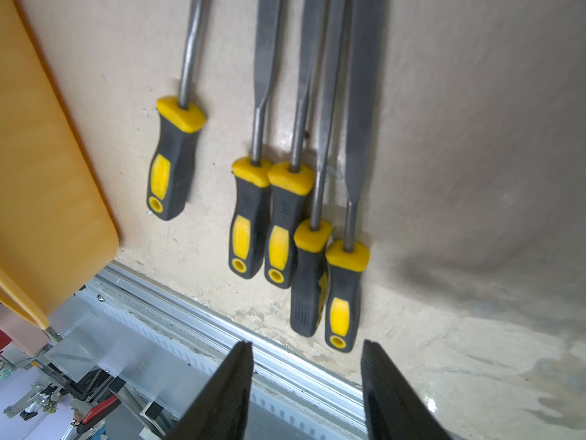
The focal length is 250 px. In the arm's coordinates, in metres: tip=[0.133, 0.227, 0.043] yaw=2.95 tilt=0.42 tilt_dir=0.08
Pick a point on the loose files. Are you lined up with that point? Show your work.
Loose files: pixel (282, 224)
Going straight down, the gripper lands at: (328, 310)
Gap right in the picture ≈ -0.021 m
Gap up in the picture ≈ 0.039 m
Picture right, in the arm's axes = (cos(yaw), sin(yaw)) = (cos(2.95), sin(2.95)) = (-0.982, 0.190)
Picture up, in the arm's axes = (-sin(yaw), cos(yaw)) = (-0.190, -0.982)
Move = gap right × picture right + gap up × picture up = -0.021 × (-0.982, 0.190) + 0.039 × (-0.190, -0.982) = (0.013, -0.042) m
New position = tip + move = (0.133, 0.227) + (0.013, -0.042) = (0.146, 0.185) m
Distance to move = √(0.013² + (-0.042)²) = 0.044 m
Lined up (within 0.02 m)? 0.044 ≥ 0.02, so no
